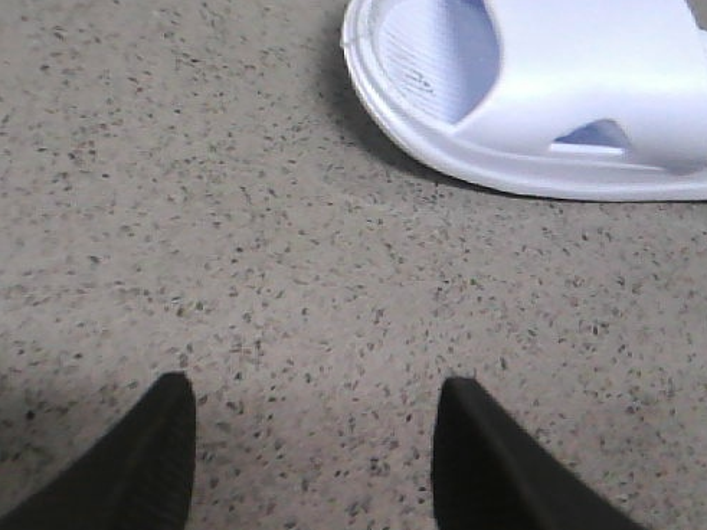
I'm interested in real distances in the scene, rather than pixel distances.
pixel (523, 465) to pixel (435, 138) dist	0.16 m
distance from camera to pixel (523, 465)	0.09 m
point-to-point distance pixel (591, 195)–pixel (439, 196)	0.06 m
pixel (632, 497) depth from viewpoint	0.24 m
pixel (439, 196) depth	0.26 m
